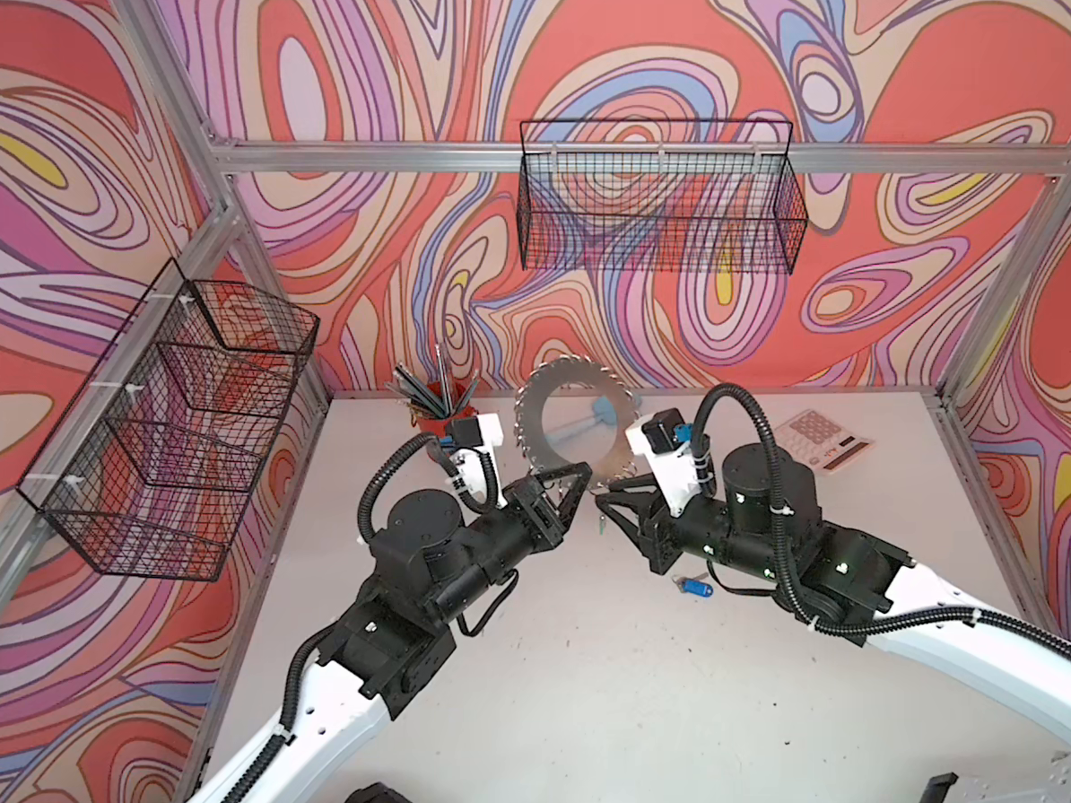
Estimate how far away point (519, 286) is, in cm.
111.9
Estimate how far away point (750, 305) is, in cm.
115.9
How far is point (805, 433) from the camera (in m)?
1.161
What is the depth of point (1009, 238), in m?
1.056
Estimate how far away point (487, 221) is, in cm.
102.4
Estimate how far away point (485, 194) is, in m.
0.995
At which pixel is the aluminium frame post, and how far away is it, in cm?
(220, 159), 90.9 cm
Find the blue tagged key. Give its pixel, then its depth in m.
(686, 585), 0.979 m
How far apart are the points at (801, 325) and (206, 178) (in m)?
0.960
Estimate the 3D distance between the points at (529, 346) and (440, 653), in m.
0.759
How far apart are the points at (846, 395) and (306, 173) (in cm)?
100.3
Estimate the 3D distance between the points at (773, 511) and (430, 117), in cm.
75.4
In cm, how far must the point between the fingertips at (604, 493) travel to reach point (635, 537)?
6.5
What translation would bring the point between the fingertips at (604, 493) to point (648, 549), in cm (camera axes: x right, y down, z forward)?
4.3, 5.1, -5.7
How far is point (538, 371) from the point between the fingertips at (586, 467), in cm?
10.9
